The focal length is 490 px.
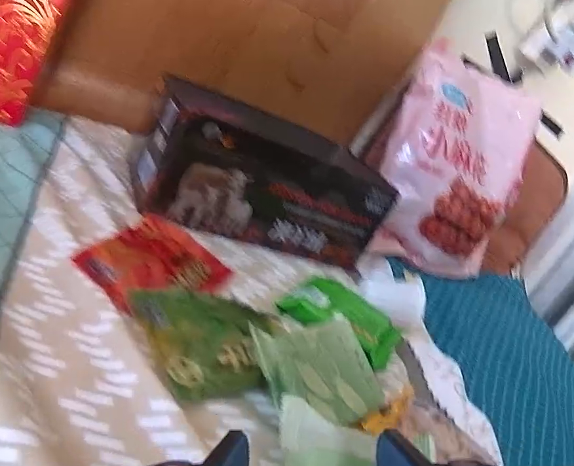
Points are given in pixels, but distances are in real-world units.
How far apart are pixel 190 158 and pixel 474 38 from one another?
1.417 feet

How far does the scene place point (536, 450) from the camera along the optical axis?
0.32 meters

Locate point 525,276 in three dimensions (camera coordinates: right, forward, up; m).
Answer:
(0.409, 0.768, -0.063)

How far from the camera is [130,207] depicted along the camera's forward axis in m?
0.34

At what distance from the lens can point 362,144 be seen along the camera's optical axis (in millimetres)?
603

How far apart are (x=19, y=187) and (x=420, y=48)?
17.61 inches

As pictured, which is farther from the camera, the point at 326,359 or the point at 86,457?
the point at 326,359

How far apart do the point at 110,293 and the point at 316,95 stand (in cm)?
38.9

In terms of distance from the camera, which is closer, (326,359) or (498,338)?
(326,359)

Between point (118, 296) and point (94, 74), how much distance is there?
13.03 inches

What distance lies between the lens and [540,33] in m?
0.55

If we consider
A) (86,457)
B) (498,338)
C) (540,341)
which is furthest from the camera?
(540,341)

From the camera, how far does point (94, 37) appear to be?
1.484 ft

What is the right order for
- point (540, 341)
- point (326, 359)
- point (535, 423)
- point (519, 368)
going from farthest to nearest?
1. point (540, 341)
2. point (519, 368)
3. point (535, 423)
4. point (326, 359)

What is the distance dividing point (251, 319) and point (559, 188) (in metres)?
0.66

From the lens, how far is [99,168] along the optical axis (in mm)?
366

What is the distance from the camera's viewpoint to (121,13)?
448mm

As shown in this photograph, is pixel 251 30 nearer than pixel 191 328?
No

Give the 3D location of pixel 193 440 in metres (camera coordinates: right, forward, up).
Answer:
(-0.038, 0.177, -0.080)

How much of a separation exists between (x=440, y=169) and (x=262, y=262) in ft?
0.74

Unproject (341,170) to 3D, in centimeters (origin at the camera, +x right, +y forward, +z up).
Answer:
(4.1, 37.7, 4.9)

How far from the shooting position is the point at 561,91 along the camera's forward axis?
63.2 centimetres

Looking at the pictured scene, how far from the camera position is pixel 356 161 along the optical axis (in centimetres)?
46.3
